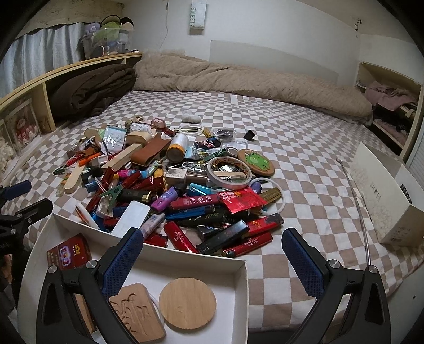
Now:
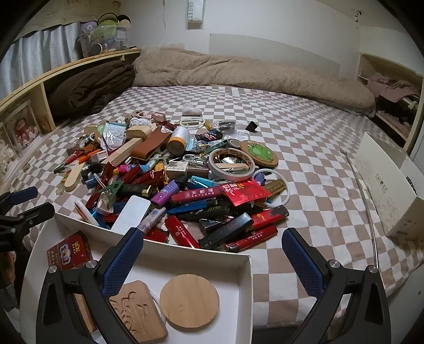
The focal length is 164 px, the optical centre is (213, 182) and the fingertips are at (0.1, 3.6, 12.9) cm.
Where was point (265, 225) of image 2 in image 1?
[260, 232]
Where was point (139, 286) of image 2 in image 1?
[139, 289]
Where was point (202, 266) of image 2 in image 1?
[199, 270]
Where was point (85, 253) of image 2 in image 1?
[86, 255]
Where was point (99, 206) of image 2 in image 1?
[99, 210]
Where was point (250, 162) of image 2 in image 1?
[247, 171]
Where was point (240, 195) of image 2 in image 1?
[237, 203]
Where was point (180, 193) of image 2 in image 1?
[179, 199]
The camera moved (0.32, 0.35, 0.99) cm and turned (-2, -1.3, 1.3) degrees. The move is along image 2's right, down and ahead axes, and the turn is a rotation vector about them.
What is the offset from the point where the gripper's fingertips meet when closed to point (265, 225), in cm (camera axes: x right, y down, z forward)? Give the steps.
In image 1: (260, 232)
Lens distortion: small
Without the rotation = (260, 232) rotated by (2, 1.3, -1.3) degrees = (265, 225)
Parallax in x = 265 - 265 = 0 px, too small to triangulate
Depth ≈ 23.1 cm
Right of the camera ≈ 7.8 cm
Down from the camera ≈ 6.5 cm
From the fingertips = (right, down, depth) - fingertips = (7.8, 6.5, 23.1) - (0.1, 3.6, 12.9) = (7.7, 2.9, 10.2) cm
Would closing now pinch that exact spot? no
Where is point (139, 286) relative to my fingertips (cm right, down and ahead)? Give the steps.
In image 1: (139, 289)
Lens distortion: too large to triangulate
Depth ≈ 14.7 cm
Right of the camera ≈ -8.6 cm
Down from the camera ≈ 12.1 cm
From the fingertips = (right, down, depth) - fingertips = (-8.6, 12.1, 14.7) - (0.1, 3.6, 12.9) = (-8.7, 8.5, 1.8) cm
Would closing now pinch that exact spot? no
